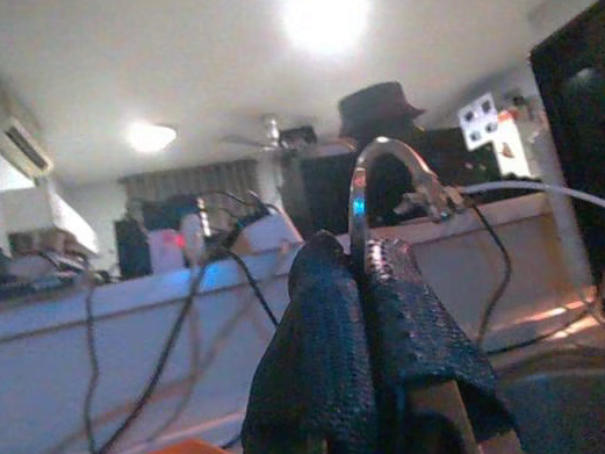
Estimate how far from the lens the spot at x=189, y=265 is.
About 62.6 cm.

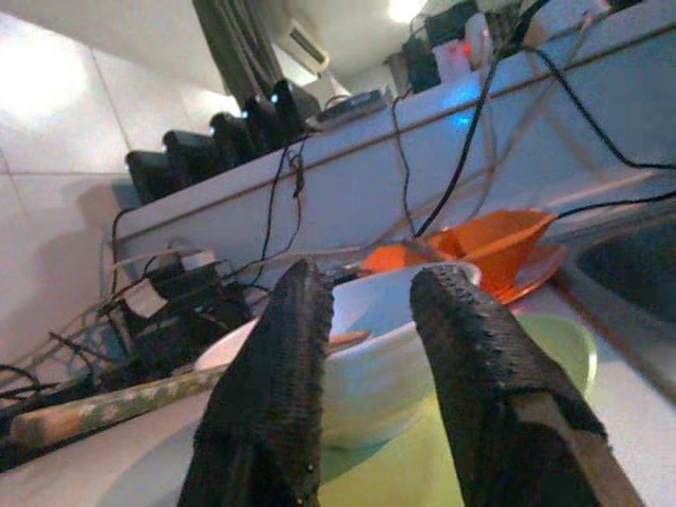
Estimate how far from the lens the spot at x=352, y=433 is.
About 20.1 cm.

